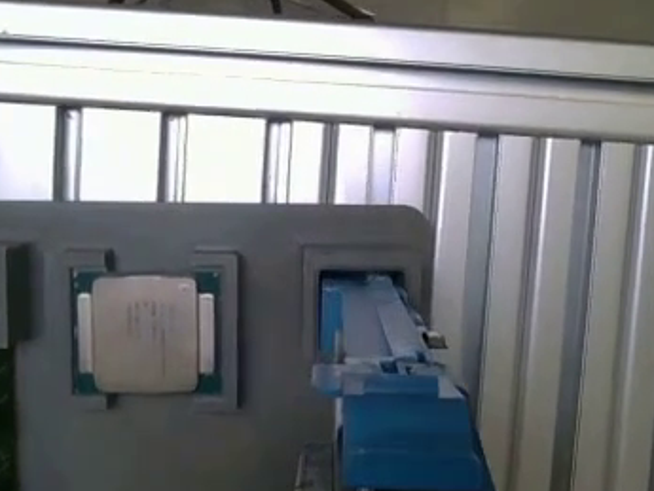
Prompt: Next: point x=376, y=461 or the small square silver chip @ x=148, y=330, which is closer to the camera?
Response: Looking at point x=376, y=461 and the small square silver chip @ x=148, y=330, the camera sits closer to point x=376, y=461.

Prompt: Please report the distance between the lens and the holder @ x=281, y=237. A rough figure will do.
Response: The range from the camera to the holder @ x=281, y=237 is 28 centimetres.

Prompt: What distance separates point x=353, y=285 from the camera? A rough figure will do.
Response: Point x=353, y=285 appears at a camera distance of 24 centimetres.

